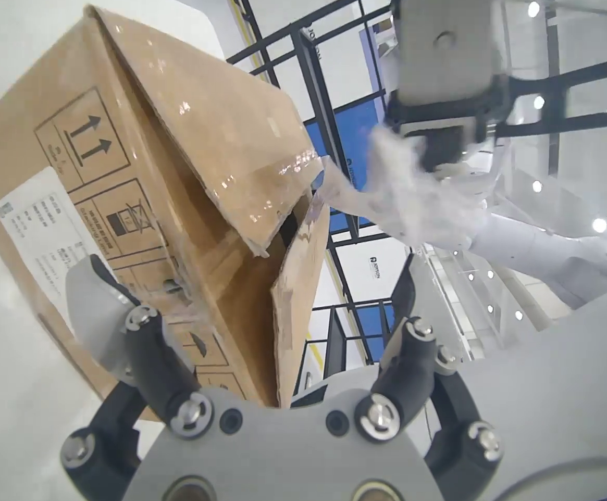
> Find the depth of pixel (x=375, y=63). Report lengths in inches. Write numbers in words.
Ninety-one inches.
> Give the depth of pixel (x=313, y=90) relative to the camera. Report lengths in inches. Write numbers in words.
Thirty-one inches.
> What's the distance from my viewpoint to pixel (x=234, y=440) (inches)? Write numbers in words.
Two inches.
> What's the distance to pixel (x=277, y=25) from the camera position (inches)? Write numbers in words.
Ninety inches.
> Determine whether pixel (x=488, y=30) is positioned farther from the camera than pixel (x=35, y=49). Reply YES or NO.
NO.
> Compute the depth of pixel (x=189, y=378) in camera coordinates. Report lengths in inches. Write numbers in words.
Three inches.
